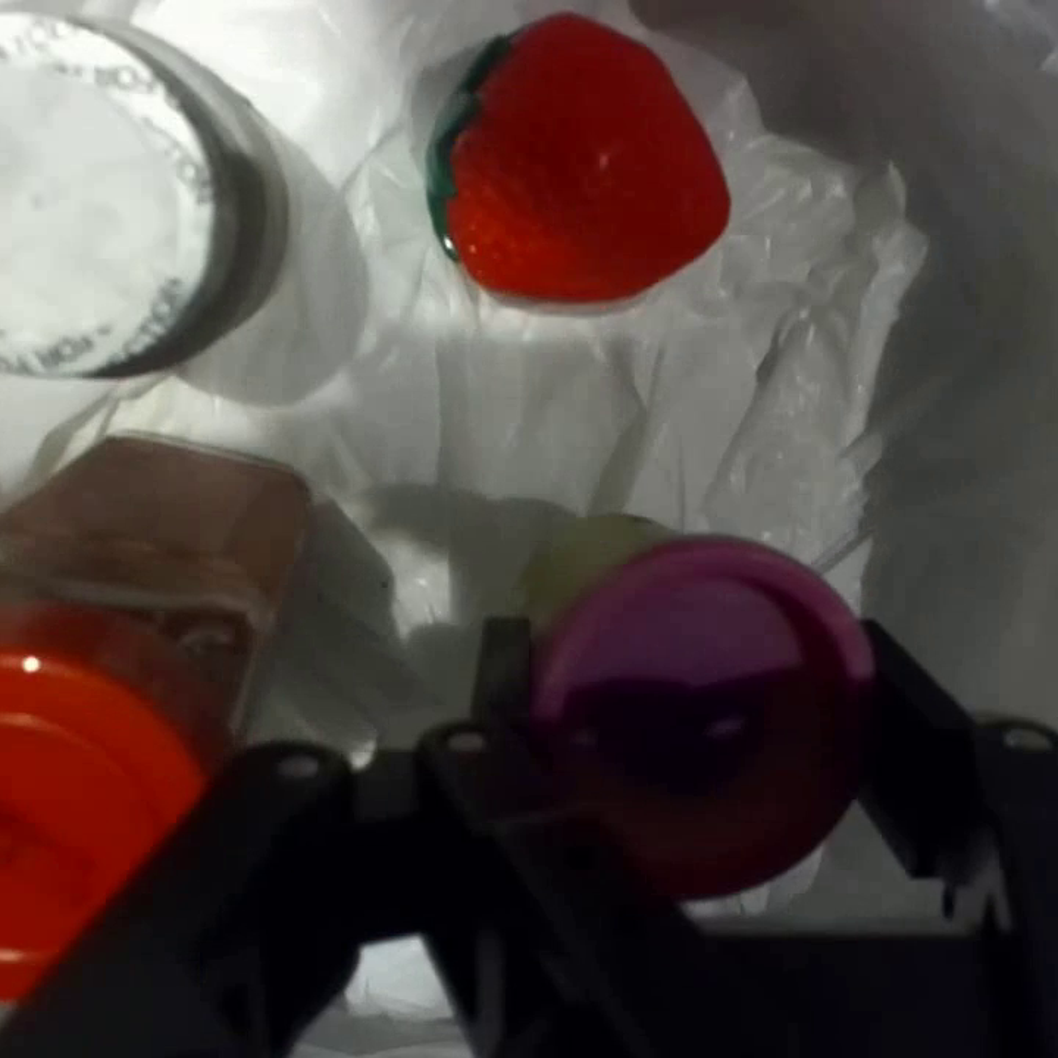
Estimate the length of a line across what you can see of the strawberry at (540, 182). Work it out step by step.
Actual span ≈ 4.5 cm
Endpoints: (439, 243), (684, 97)
Span in the image = √((684 - 439)² + (243 - 97)²) = 285 px
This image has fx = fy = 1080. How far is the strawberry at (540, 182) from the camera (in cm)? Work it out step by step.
Depth = focal length × actual span / span in the image = 1080 × 4.5 / 285 = 17.1 cm
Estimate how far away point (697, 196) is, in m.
0.170
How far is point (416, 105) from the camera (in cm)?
19.3
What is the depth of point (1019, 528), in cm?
21.7
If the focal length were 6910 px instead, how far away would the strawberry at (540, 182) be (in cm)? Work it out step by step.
Depth = focal length × actual span / span in the image = 6910 × 4.5 / 285 = 109.1 cm
